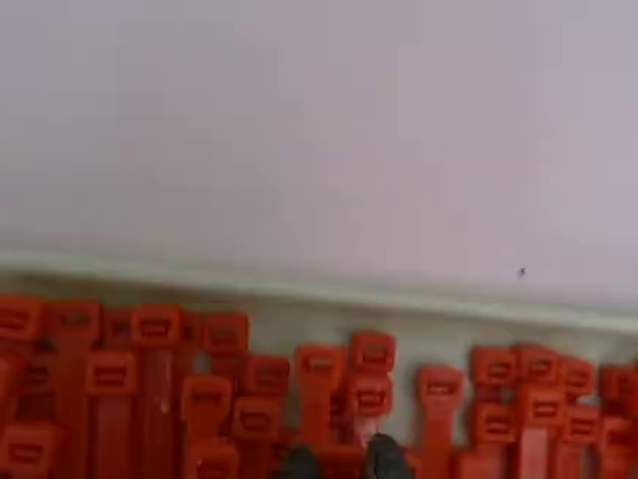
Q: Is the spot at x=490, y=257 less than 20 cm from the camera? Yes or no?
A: Yes.
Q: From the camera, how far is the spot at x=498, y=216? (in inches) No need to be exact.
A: Roughly 5 in.
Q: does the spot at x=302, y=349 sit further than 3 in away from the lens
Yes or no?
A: Yes.
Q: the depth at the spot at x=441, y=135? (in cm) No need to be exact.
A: Roughly 14 cm.
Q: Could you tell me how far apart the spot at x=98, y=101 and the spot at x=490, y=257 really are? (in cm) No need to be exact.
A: Roughly 10 cm.
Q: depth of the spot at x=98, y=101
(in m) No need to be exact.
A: Roughly 0.13 m.
